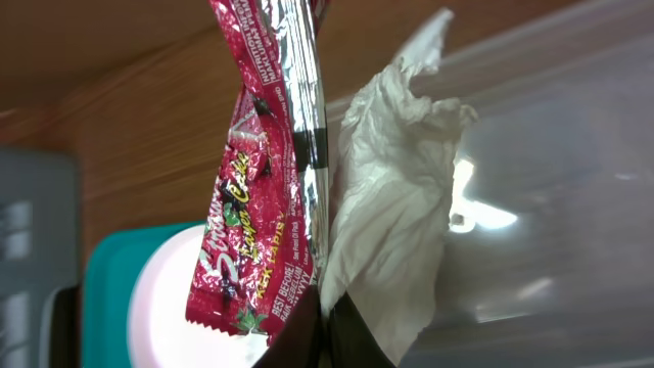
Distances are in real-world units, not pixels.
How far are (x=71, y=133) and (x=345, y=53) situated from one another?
37.8 cm

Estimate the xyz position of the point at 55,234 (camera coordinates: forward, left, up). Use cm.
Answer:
(38.4, 31.4, -6.1)

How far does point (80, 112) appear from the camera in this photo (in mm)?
437

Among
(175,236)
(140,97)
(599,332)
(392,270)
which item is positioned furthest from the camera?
(140,97)

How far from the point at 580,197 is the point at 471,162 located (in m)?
0.083

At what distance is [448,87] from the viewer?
0.298 metres

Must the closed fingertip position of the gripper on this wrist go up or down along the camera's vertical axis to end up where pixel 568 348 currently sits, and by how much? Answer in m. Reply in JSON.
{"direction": "down", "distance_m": 0.086}

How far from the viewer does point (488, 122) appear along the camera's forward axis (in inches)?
11.02

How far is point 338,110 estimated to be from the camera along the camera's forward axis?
32.7cm

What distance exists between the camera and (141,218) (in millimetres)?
381

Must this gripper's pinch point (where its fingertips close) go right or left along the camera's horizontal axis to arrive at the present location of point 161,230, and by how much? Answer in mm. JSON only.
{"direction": "left", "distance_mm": 174}

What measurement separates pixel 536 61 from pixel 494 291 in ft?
0.636

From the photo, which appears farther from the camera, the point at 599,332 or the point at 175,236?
the point at 175,236

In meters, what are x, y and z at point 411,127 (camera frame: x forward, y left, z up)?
(0.111, -0.029, 0.019)

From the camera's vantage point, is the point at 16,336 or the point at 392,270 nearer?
the point at 392,270

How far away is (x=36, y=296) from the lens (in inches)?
13.85

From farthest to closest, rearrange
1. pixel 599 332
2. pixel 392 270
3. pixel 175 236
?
pixel 175 236
pixel 599 332
pixel 392 270

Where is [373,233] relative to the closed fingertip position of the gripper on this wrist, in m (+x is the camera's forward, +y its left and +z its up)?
(0.008, -0.015, 0.019)

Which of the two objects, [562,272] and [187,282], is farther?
[187,282]

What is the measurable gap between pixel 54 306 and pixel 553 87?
1.772 feet

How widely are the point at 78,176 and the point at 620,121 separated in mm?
569

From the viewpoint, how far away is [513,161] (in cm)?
27.0

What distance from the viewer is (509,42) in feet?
0.944

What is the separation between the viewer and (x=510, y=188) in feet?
0.880

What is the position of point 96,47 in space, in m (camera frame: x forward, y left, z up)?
(0.386, 0.268, 0.159)

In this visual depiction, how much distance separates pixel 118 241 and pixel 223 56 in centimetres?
24.2

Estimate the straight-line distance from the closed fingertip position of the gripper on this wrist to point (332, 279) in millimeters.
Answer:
12
